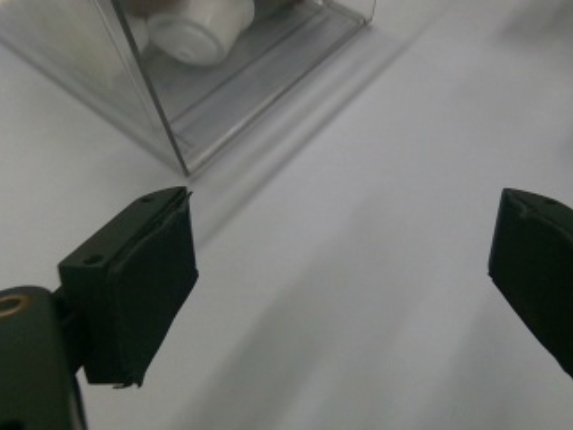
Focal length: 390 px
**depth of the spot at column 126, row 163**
Around 188 millimeters.

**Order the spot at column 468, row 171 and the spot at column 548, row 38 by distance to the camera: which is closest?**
Going with the spot at column 468, row 171.

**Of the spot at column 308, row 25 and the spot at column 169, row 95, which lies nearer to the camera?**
The spot at column 169, row 95 is nearer the lens.

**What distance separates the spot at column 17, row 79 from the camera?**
Maybe 218 millimeters.

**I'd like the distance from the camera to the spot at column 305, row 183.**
Somewhere near 180 millimeters.

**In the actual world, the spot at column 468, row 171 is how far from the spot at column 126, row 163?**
About 163 millimeters, straight-line.

